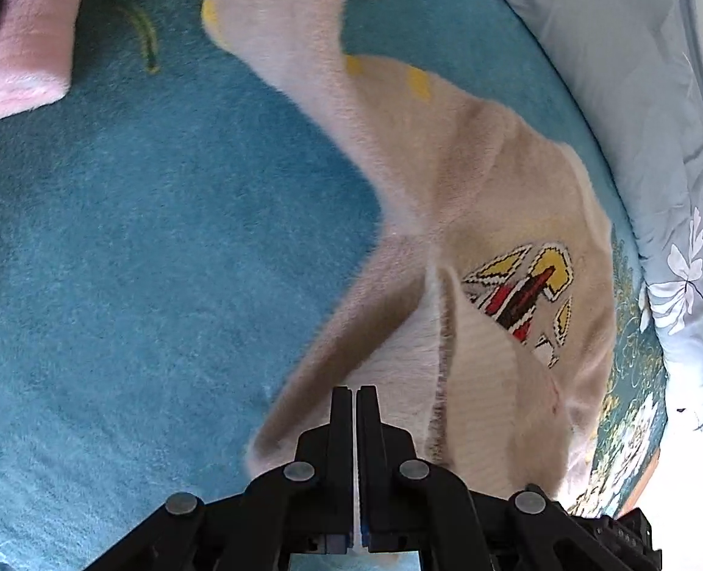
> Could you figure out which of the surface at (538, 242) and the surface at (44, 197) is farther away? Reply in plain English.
That's the surface at (538, 242).
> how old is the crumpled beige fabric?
i can't tell its age from a photo.
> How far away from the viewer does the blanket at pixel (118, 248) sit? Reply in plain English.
The blanket at pixel (118, 248) sits about 17.5 cm away.
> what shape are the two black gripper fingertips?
they're thin, straight and upright, like narrow rectangular bars.
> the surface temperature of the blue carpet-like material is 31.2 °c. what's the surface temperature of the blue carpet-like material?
it's 31.2 °c.
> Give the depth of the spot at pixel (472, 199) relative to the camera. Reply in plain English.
That's 24.1 cm.
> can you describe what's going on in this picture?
a black two-finger gripper is held over a crumpled beige fabric item with a colorful patterned motif on it. it's lying on a blue carpet-like surface, with a pink item in the top left corner and pale grey-blue fabric with white flowers along the right side.
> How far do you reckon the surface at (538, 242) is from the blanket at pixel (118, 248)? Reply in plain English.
Approximately 30.0 cm.
